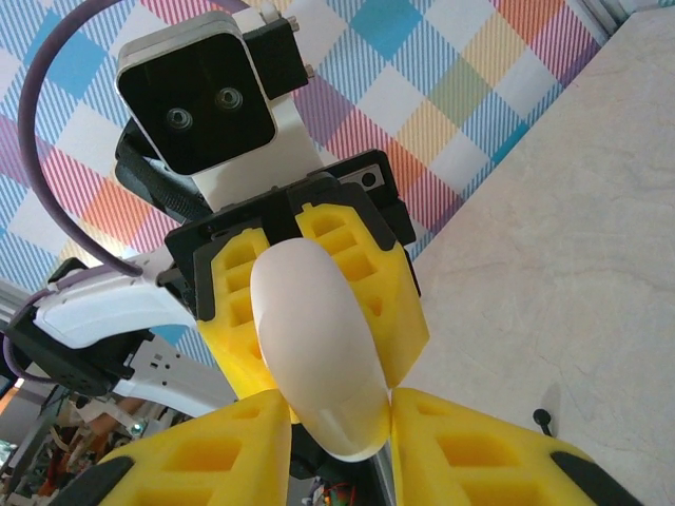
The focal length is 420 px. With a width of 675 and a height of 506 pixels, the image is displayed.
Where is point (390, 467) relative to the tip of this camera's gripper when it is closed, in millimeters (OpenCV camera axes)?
(73, 238, 436)

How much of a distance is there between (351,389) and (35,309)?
0.426 m

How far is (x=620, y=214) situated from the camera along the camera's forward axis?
1.516ft

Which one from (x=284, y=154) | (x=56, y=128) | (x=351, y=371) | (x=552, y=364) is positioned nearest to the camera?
(x=351, y=371)

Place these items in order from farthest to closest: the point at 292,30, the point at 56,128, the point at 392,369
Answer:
the point at 56,128
the point at 292,30
the point at 392,369

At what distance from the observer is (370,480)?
53.4cm

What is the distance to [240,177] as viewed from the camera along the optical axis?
0.168 meters

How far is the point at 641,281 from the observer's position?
1.315ft

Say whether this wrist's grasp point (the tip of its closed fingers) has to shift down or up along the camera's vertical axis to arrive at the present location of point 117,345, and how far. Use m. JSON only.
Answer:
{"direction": "down", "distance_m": 0.059}

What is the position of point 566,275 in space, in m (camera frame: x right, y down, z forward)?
(0.270, 0.024, 0.475)

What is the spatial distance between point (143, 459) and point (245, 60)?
0.112 meters

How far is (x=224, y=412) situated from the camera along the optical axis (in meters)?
0.079

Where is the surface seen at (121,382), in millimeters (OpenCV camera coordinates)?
(-220, 134, 430)

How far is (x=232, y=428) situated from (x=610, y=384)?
16.27 inches

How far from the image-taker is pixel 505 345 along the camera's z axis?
0.491 metres

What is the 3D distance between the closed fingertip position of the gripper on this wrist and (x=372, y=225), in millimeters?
58

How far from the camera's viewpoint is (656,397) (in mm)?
339

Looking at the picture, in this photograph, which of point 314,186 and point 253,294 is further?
point 314,186

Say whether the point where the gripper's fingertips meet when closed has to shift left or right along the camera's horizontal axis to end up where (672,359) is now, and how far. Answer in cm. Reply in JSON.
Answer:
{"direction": "right", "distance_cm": 28.4}

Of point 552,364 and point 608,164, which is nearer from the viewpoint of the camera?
point 552,364

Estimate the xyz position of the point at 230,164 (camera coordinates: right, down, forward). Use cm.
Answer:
(-4.0, -3.5, 16.3)

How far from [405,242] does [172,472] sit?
0.136 meters

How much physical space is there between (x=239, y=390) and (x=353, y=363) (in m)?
0.045

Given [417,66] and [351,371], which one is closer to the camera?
[351,371]

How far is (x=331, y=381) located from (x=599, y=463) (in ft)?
1.249

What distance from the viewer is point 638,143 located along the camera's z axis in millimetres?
496

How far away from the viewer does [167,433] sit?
71 millimetres
